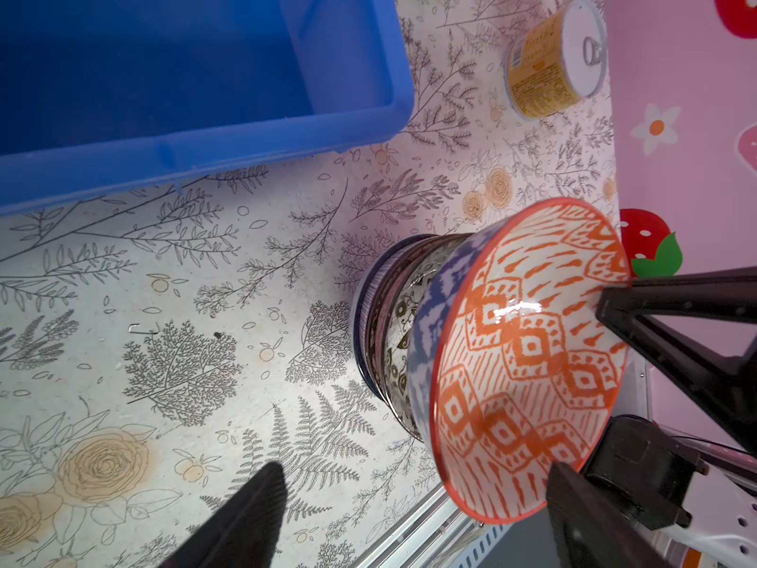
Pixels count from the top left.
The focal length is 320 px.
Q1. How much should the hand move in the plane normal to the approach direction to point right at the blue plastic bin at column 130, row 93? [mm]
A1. Move the gripper 148 millimetres left and 103 millimetres up.

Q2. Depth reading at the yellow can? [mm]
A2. Roughly 278 millimetres.

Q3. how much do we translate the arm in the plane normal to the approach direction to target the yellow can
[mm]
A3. You'd go 124 millimetres right and 134 millimetres up.

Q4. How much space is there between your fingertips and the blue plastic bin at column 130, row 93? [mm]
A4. 225 millimetres in a straight line.

